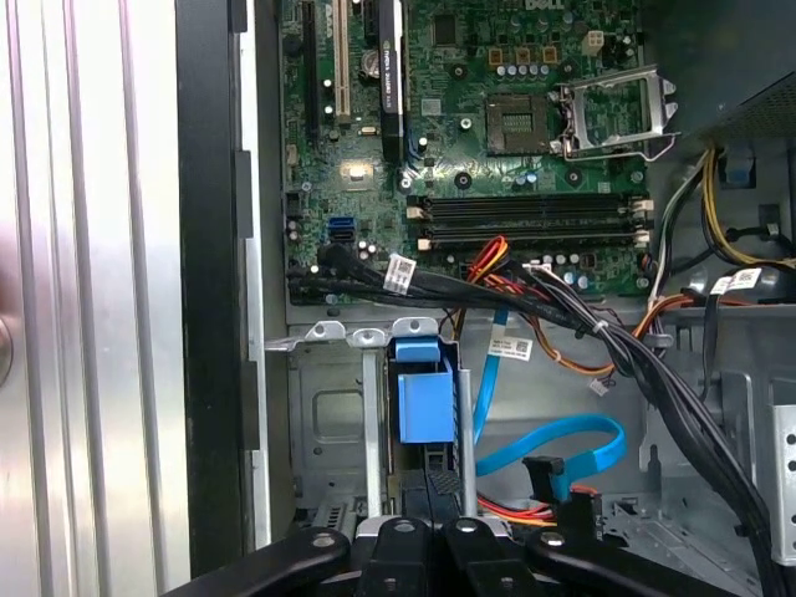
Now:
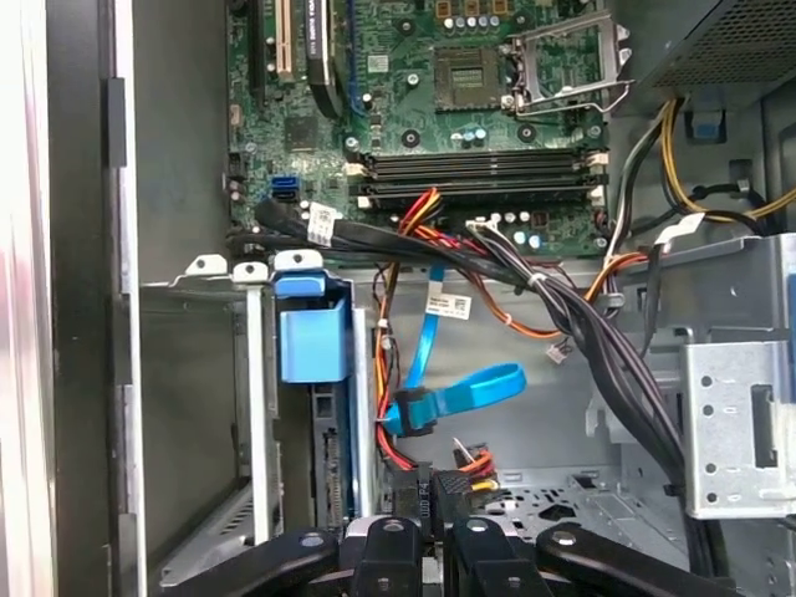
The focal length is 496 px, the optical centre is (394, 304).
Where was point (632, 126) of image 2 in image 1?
[670, 170]
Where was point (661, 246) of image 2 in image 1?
[716, 297]
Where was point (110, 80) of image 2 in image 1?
[236, 152]
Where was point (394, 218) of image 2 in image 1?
[450, 259]
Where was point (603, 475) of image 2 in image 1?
[642, 502]
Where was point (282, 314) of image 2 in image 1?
[400, 377]
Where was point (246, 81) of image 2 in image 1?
[302, 121]
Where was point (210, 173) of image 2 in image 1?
[272, 215]
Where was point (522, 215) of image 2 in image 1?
[572, 257]
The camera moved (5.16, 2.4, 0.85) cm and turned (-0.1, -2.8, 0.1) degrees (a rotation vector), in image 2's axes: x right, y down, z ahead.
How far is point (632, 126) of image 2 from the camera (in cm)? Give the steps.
In image 1: (670, 170)
Lens distortion: small
With the camera's turn undone = (670, 170) rotated by (0.1, 2.8, -0.1) degrees = (703, 165)
Shift in x = 703 - 632 = 71 px
Pixels from centre = 703 - 394 = 309 px
Depth = (focal length · move right - pixels from centre · move ahead) / shift = (496 · 5.16 - 309 · 0.85) / 71 = (2559.36 - 262.65) / 71 = 2296.71 / 71 = 32.3 cm
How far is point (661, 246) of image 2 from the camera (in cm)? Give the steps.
In image 1: (716, 297)
Lens distortion: small
With the camera's turn undone = (716, 297) rotated by (0.1, 2.8, -0.1) degrees = (752, 295)
Shift in x = 752 - 661 = 91 px
Pixels from centre = 752 - 394 = 358 px
Depth = (focal length · move right - pixels from centre · move ahead) / shift = (496 · 5.16 - 358 · 0.85) / 91 = (2559.36 - 304.3) / 91 = 2255.06 / 91 = 24.8 cm
